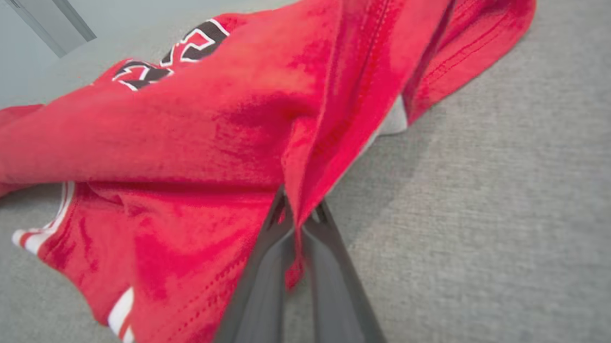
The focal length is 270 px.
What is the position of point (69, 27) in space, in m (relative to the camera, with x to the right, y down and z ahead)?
(-0.769, -0.471, 0.790)

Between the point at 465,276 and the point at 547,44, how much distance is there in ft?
0.432

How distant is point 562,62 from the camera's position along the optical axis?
128 millimetres

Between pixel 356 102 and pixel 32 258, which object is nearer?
pixel 356 102

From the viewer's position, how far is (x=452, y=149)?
114 millimetres

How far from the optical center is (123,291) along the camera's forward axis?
0.342ft

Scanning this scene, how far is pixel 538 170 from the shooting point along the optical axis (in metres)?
0.101

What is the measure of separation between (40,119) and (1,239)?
0.096m

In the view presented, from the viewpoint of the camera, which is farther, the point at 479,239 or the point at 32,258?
the point at 32,258

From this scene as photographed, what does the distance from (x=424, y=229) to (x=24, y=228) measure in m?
0.235

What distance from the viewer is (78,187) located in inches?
5.97

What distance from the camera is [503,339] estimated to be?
0.077 m

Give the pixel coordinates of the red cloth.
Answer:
(186, 136)

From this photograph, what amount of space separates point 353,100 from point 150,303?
10.3 cm

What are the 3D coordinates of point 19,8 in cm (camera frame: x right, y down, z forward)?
(-79.0, -45.4, 64.1)

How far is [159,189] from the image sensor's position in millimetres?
129

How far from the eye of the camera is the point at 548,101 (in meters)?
0.117

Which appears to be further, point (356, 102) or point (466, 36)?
point (466, 36)
